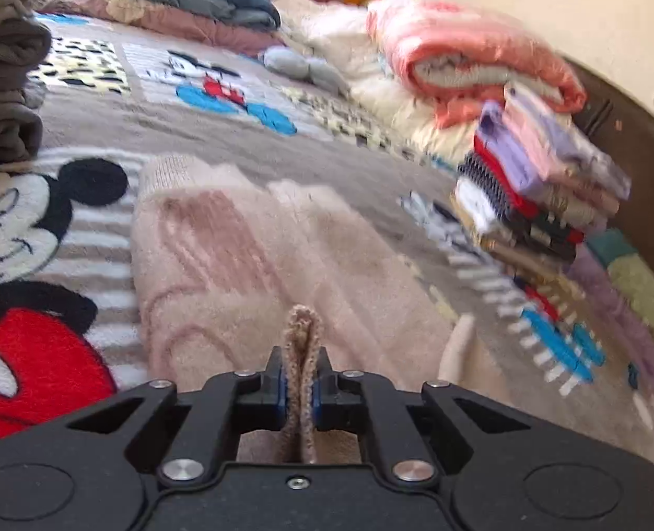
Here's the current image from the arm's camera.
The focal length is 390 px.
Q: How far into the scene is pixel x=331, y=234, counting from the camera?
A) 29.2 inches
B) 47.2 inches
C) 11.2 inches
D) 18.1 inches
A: C
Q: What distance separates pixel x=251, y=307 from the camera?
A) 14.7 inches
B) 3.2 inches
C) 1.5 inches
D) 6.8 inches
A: D
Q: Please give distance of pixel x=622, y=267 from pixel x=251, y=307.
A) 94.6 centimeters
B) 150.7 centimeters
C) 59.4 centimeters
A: A
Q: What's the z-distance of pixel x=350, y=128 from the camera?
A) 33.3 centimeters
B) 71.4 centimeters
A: B
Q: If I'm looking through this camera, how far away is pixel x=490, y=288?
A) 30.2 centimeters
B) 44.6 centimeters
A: B
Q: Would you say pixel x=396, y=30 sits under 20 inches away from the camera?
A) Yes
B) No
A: B
